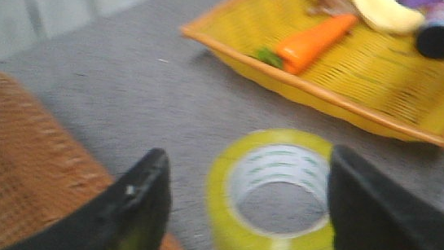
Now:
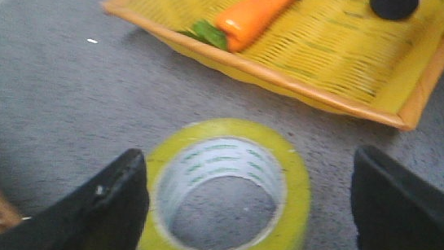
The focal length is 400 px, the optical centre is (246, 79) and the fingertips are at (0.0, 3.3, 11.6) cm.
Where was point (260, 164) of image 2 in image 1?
[314, 171]
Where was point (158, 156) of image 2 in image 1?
[229, 155]
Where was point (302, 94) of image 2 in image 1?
[353, 112]
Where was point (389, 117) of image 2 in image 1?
[432, 136]
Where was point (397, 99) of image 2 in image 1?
[439, 123]
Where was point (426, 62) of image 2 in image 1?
out of view
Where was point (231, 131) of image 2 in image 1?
[291, 139]
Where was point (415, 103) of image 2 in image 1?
out of view
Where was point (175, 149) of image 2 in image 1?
[243, 150]
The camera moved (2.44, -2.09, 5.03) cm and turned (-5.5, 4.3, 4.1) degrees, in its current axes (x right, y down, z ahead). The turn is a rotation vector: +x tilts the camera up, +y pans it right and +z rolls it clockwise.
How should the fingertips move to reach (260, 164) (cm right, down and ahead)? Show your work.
Same point in image 1: (314, 171)
Lens distortion: small
Corrected for the turn = (314, 171) rotated by (5.5, -4.3, -4.1) degrees = (287, 127)
Parallax in y = 127 - 164 = -37 px
Pixels from centre = 127 - 79 = 48 px
Depth = (focal length × move down - pixels from centre × move ahead) / parallax = (400 × (-2.09) - 48 × 5.03) / (-37) = (-836 - 241.44) / (-37) = -1077.44 / (-37) = 29.1 cm
Right of the camera = (x - centre x) × depth / focal length = (260 - 246) × 29.1 / 400 = 1.0 cm
Down from the camera = (y - centre y) × depth / focal length = (164 - 79) × 29.1 / 400 = 6.2 cm
From the fingertips = (right, down, depth) - fingertips = (1.0, 6.2, 29.1) - (0.0, 3.3, 11.6) = (1.0, 2.9, 17.5) cm
Between the fingers? no
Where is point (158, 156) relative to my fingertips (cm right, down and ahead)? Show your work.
Same point in image 1: (229, 155)
Lens distortion: small
Corrected for the turn = (229, 155) rotated by (5.5, -4.3, -4.1) degrees = (203, 118)
Parallax in x = 203 - 158 = 45 px
Pixels from centre = 203 - 246 = -43 px
Depth = (focal length × move right - pixels from centre × move ahead) / parallax = (400 × 2.44 - (-43) × 5.03) / 45 = (976 - (-216.29)) / 45 = 1192.29 / 45 = 26.5 cm
Right of the camera = (x - centre x) × depth / focal length = (158 - 246) × 26.5 / 400 = -5.8 cm
Down from the camera = (y - centre y) × depth / focal length = (156 - 79) × 26.5 / 400 = 5.1 cm
From the fingertips = (right, down, depth) - fingertips = (-5.8, 5.1, 26.5) - (0.0, 3.3, 11.6) = (-5.8, 1.8, 14.9) cm
Between the fingers? no
